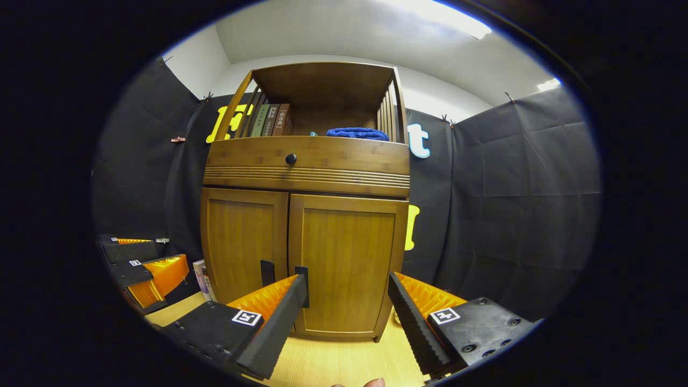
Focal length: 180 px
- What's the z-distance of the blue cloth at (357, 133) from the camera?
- Looks like 0.481 m.
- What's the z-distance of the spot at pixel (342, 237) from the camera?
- Looks like 0.375 m.
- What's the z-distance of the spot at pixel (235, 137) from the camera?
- Looks like 0.489 m.
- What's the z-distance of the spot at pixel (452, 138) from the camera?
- Looks like 1.115 m.
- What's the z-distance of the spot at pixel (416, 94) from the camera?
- Looks like 1.135 m.
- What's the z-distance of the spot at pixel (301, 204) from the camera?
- Looks like 0.371 m.
